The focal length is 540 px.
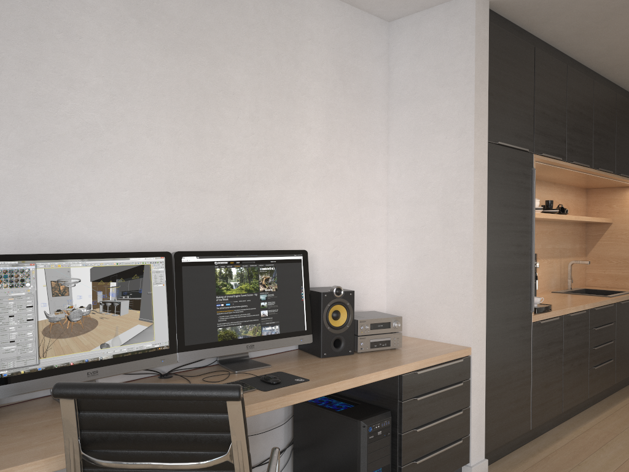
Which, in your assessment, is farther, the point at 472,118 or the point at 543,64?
the point at 543,64

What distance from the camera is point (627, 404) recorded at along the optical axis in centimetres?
445

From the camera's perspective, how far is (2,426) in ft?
5.60

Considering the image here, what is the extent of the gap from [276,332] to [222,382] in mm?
417

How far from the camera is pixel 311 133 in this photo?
296 cm

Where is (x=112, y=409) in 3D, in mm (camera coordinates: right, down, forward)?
(-509, 437, 1371)

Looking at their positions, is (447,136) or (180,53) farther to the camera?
(447,136)

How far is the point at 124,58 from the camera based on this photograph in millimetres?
2226

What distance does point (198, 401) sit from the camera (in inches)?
53.4

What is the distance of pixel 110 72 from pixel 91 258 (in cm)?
76

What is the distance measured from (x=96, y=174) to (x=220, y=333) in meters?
0.84

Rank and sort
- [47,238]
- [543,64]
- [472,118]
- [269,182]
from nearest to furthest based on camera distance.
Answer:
[47,238] < [269,182] < [472,118] < [543,64]

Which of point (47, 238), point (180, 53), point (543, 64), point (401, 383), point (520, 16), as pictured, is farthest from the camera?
point (543, 64)

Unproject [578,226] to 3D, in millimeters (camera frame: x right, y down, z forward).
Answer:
(2709, -98, 5593)

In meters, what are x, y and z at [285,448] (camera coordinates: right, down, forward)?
(-0.15, 1.10, 2.82)

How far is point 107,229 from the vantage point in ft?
7.16

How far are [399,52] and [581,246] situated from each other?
3439 mm

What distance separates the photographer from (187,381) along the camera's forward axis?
2248 mm

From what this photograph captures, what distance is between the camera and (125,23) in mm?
2230

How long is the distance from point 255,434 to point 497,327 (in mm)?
1516

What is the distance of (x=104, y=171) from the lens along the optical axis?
2.17 meters

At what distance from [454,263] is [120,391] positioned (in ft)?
7.15

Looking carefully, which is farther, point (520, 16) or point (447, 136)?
point (520, 16)
